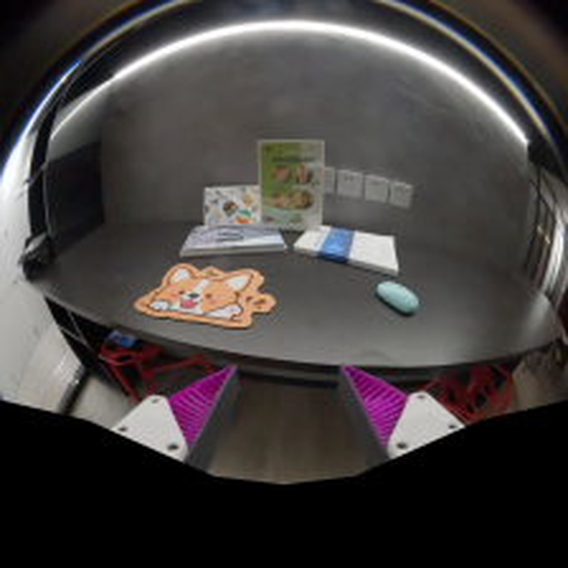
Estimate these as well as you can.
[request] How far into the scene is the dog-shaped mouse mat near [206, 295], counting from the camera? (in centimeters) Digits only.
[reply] 42.4
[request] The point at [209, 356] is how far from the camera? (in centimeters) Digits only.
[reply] 32.6
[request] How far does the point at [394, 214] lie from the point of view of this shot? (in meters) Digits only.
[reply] 0.742
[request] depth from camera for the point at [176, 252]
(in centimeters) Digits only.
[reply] 60.0
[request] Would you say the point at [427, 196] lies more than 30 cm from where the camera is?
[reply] yes
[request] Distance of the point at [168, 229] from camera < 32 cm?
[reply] no
